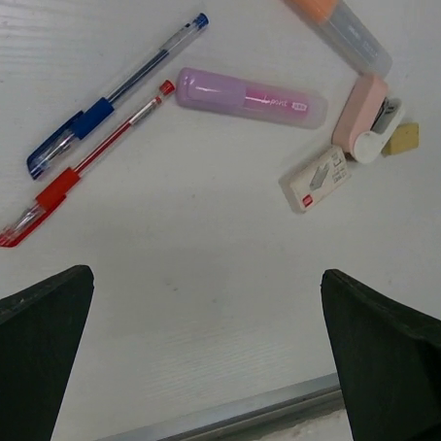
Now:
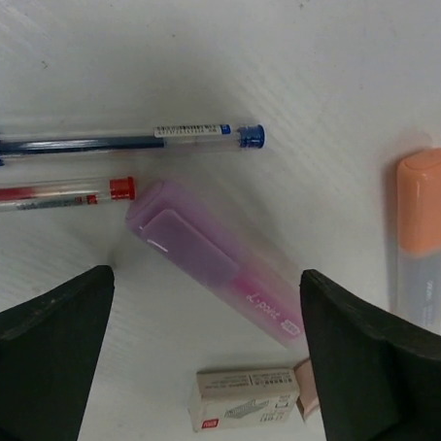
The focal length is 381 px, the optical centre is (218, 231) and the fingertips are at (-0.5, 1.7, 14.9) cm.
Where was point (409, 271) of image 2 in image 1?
[333, 30]
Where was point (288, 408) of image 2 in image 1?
[343, 162]
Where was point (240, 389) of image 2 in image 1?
[306, 168]
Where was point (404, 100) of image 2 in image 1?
out of view
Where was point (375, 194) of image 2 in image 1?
[281, 7]
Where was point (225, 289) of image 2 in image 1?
[248, 106]
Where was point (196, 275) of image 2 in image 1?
[229, 111]
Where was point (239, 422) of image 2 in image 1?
[323, 190]
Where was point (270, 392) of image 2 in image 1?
[324, 158]
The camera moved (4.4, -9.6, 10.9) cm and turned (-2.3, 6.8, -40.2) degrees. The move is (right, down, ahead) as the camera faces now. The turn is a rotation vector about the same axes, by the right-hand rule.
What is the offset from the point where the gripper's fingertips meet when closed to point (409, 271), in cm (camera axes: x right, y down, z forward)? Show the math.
In image 1: (333, 30)
Lens distortion: small
With the camera's turn undone = (333, 30) rotated by (2.3, -6.8, 40.2) degrees = (393, 125)
Disparity in y = 125 - 271 = -146 px
Pixels from centre = 125 - 231 = -106 px
Depth = (focal length · move down - pixels from centre · move ahead) / disparity = (381 · (-9.6) - (-106) · 10.9) / (-146) = (-3657.6 - (-1155.4)) / (-146) = -2502.2 / (-146) = 17.1 cm
Right of the camera = (x - centre x) · depth / focal length = (409 - 218) · 17.1 / 381 = 8.6 cm
Down from the camera = (y - centre y) · depth / focal length = (271 - 231) · 17.1 / 381 = 1.8 cm
Offset = (right, down, depth) - fingertips = (8.6, 1.8, 17.1) - (-0.5, 1.7, 14.9) = (9.1, 0.1, 2.2) cm
Would the fingertips close on that exact spot? no
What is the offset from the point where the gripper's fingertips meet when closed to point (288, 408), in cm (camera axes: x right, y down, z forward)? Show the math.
In image 1: (343, 162)
Lens distortion: small
With the camera's turn undone = (343, 162) rotated by (2.3, -6.8, 40.2) degrees = (318, 229)
Disparity in y = 229 - 408 = -179 px
Pixels from centre = 229 - 231 = -2 px
Depth = (focal length · move down - pixels from centre · move ahead) / disparity = (381 · (-9.6) - (-2) · 10.9) / (-179) = (-3657.6 - (-21.8)) / (-179) = -3635.8 / (-179) = 20.3 cm
Right of the camera = (x - centre x) · depth / focal length = (288 - 218) · 20.3 / 381 = 3.7 cm
Down from the camera = (y - centre y) · depth / focal length = (408 - 231) · 20.3 / 381 = 9.4 cm
Offset = (right, down, depth) - fingertips = (3.7, 9.4, 20.3) - (-0.5, 1.7, 14.9) = (4.2, 7.7, 5.4) cm
Would the fingertips close on that exact spot? no
